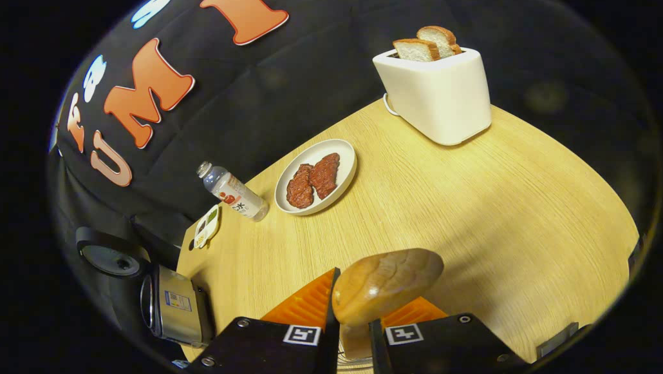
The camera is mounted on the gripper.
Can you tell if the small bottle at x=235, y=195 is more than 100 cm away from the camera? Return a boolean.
false

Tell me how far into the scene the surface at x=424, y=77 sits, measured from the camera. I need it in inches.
Roughly 8.5 in from the viewpoint.

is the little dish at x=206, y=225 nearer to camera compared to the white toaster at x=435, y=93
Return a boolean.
false

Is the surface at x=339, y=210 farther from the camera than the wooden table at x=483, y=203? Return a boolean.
true

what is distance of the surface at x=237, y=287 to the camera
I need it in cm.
About 36.9 cm.

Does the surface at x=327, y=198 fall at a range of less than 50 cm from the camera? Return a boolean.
true

